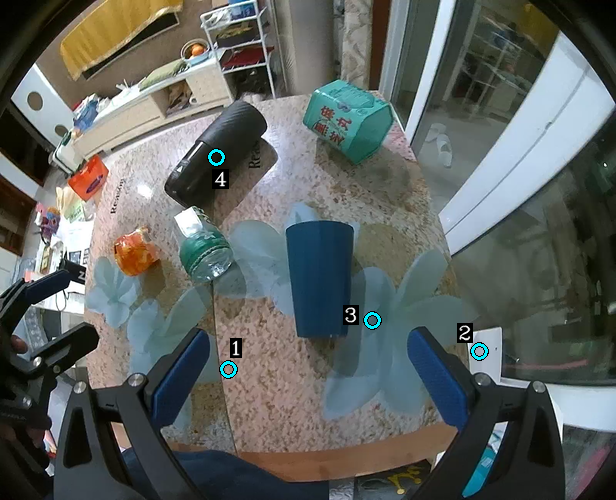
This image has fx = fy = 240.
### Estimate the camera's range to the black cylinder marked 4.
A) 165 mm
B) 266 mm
B)

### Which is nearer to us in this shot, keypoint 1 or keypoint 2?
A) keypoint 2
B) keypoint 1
B)

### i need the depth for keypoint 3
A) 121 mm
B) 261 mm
B)

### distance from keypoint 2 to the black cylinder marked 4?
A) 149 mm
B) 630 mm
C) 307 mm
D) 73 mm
B)

